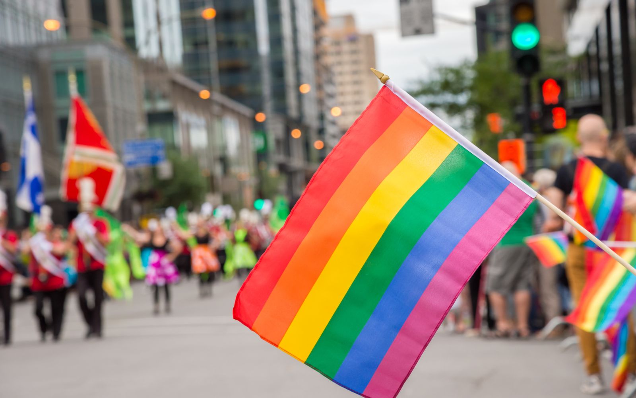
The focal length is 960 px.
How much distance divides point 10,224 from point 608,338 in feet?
124

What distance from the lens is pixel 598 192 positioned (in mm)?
6930

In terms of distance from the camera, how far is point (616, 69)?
84.2 feet

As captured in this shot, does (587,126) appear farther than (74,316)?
No

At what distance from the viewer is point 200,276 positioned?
2112cm

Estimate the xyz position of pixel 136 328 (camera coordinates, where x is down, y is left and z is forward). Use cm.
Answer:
(198, 277, 1462)

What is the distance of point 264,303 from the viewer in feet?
12.5

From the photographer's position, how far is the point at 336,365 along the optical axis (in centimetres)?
376

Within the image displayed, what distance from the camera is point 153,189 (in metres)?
42.0

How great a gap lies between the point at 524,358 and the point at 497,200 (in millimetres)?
5937

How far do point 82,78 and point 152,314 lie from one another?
36.3 meters

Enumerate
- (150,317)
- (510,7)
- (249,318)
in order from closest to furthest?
(249,318), (510,7), (150,317)

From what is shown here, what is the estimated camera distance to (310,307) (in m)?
3.82

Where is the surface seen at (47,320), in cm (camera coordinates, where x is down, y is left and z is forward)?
(211, 469, 1666)

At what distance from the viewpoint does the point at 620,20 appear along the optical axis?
73.3 ft

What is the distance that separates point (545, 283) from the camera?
36.6 ft

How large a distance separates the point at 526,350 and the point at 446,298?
21.3 ft

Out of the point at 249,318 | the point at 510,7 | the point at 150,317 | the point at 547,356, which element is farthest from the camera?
the point at 150,317

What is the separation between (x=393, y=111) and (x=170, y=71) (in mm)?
72755

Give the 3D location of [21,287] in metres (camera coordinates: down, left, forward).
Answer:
(2.26, 7.61, 24.56)

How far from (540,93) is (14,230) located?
68.8ft

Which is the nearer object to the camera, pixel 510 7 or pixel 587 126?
pixel 587 126

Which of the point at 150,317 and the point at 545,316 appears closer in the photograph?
the point at 545,316
